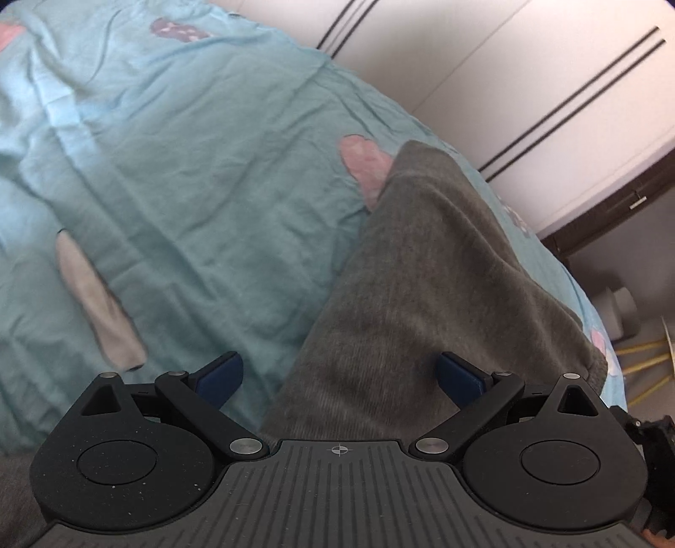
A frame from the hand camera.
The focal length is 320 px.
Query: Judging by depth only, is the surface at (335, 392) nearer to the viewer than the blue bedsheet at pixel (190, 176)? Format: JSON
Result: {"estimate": true}
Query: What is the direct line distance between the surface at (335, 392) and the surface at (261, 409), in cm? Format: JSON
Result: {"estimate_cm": 4.7}
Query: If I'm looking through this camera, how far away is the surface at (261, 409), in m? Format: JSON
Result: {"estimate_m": 0.152}
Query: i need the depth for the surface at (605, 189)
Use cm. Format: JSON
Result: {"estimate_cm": 104.0}
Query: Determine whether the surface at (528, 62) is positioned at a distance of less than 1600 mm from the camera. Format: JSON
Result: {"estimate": true}
